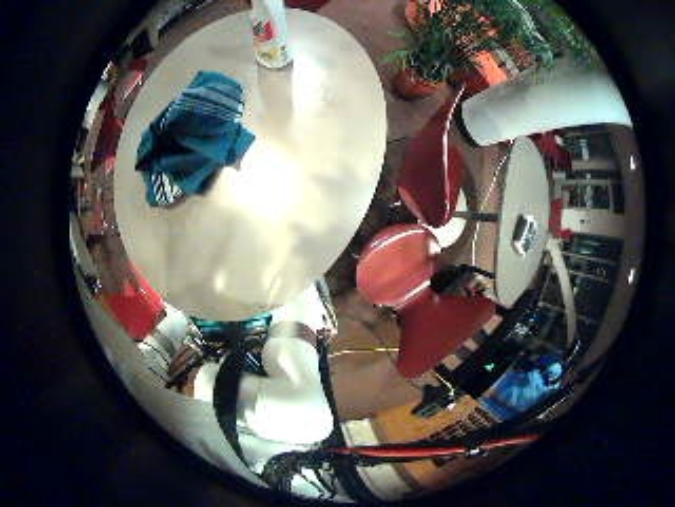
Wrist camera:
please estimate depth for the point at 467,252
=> Around 151.2 centimeters.
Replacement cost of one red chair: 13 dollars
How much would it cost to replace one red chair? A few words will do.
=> 13 dollars
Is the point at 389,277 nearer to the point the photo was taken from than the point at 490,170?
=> Yes.
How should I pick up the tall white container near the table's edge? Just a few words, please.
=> Grip its sides, keep it upright
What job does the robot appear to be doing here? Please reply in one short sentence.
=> It seems to be handling or wiping with a cloth on a table.
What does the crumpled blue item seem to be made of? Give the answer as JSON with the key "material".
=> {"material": "fabric"}
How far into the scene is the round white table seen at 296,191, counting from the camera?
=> Around 28.3 centimeters.
